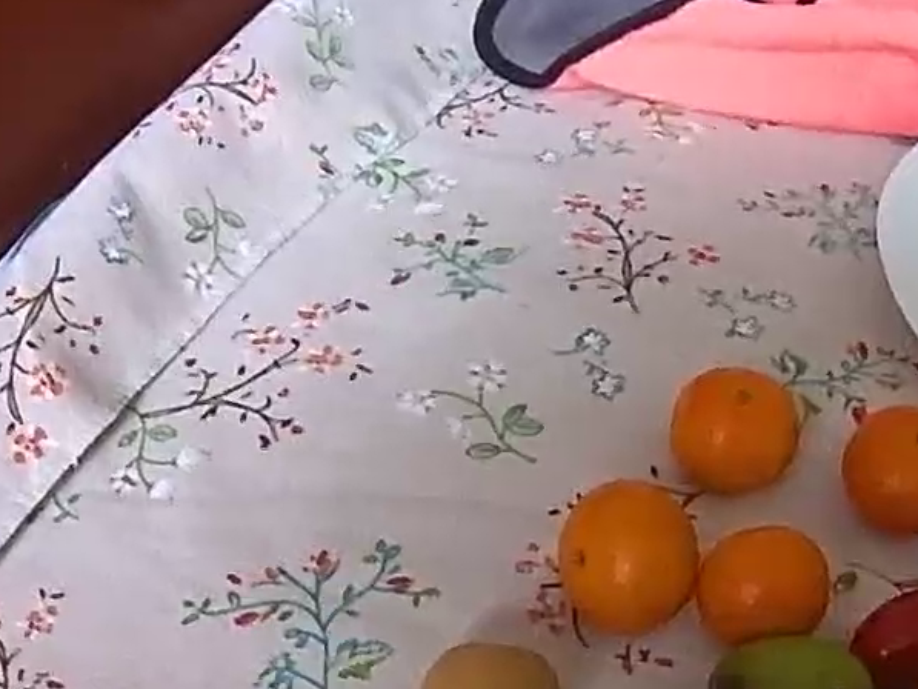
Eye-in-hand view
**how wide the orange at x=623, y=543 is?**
~1.2in.

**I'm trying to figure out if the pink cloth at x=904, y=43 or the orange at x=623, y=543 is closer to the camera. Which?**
The orange.

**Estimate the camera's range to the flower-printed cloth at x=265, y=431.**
~12.1in.

